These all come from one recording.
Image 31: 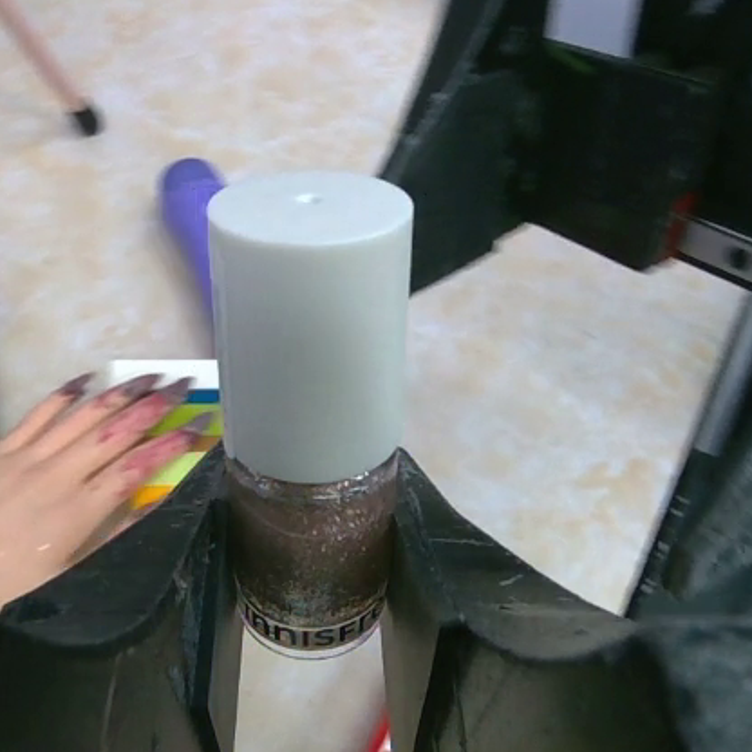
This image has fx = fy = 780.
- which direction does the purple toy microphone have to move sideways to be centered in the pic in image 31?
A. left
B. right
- B. right
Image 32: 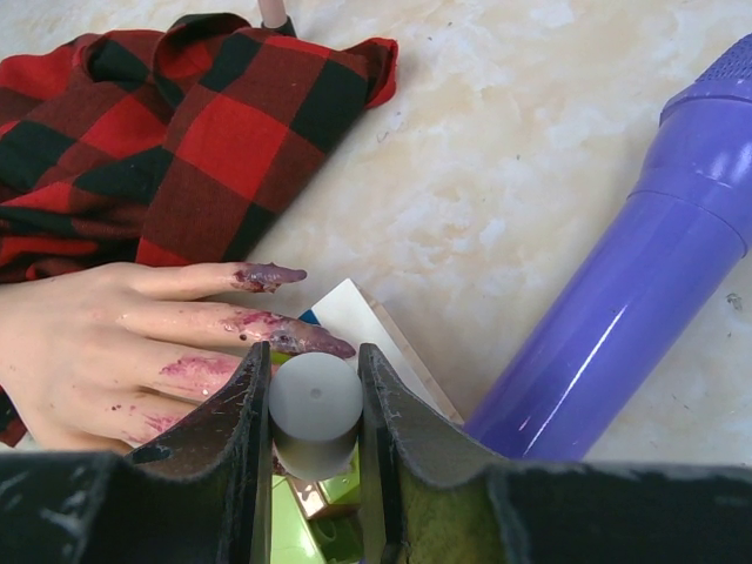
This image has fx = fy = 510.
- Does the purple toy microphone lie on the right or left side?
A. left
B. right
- B. right
